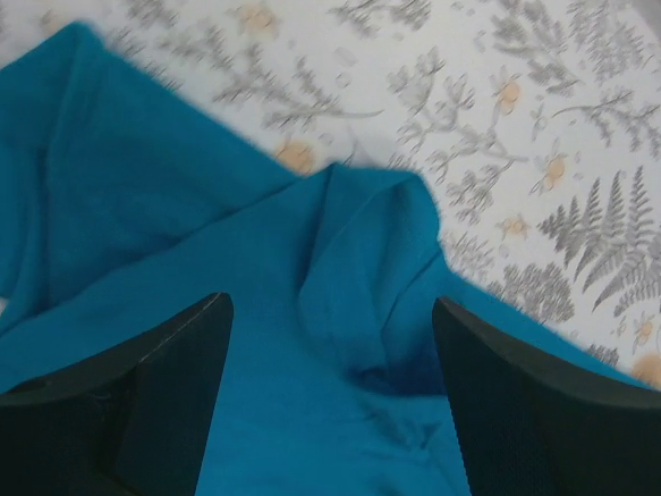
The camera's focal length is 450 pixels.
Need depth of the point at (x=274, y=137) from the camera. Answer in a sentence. Along the camera's viewing axis, the point at (x=274, y=137) is 8.7in out.
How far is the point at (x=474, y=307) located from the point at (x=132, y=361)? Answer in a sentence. The point at (x=474, y=307) and the point at (x=132, y=361) are 8.7in apart.
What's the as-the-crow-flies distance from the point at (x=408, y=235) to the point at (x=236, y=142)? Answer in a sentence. Going straight from the point at (x=408, y=235) to the point at (x=236, y=142) covers 3.8in.
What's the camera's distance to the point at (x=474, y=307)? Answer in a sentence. The range from the camera to the point at (x=474, y=307) is 10.6in.
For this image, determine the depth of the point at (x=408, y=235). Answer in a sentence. In camera coordinates, the point at (x=408, y=235) has a depth of 9.1in.
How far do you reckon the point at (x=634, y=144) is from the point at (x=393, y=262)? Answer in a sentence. The estimated distance from the point at (x=393, y=262) to the point at (x=634, y=144) is 7.5in.
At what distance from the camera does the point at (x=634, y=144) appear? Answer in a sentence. The distance from the camera to the point at (x=634, y=144) is 11.4in.
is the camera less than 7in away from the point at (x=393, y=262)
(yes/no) No.
